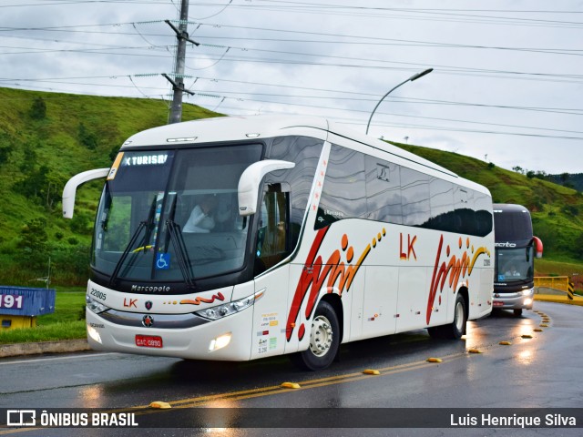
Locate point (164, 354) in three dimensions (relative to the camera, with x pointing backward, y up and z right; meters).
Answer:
(-9.01, -1.61, -1.50)

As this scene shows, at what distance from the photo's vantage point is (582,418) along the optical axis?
26.0 feet

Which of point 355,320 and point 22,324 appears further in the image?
point 22,324

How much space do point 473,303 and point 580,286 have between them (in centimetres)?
5468

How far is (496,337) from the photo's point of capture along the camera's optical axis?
17750 mm

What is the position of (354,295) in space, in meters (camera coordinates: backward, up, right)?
(-11.70, -1.18, 0.97)

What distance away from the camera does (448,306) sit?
52.9ft

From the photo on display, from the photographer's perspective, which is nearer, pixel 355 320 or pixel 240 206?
pixel 240 206

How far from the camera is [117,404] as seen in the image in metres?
7.99

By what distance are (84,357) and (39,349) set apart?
2.96ft

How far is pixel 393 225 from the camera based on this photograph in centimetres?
1316

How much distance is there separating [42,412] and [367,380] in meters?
4.44

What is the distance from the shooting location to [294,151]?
10133 millimetres

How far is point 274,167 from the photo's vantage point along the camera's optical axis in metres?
9.44

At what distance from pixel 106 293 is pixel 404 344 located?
7824 millimetres

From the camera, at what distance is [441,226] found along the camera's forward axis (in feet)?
51.5

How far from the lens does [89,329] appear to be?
9.67 m

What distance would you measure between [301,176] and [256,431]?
13.9 feet

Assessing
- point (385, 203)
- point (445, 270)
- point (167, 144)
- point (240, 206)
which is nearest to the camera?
point (240, 206)

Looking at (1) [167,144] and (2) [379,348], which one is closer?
(1) [167,144]

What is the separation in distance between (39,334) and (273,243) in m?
5.67

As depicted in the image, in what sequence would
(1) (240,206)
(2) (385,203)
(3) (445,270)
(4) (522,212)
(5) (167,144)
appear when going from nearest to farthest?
(1) (240,206) < (5) (167,144) < (2) (385,203) < (3) (445,270) < (4) (522,212)

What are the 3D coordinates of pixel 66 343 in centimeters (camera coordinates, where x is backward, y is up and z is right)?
(-1288, -211, -379)
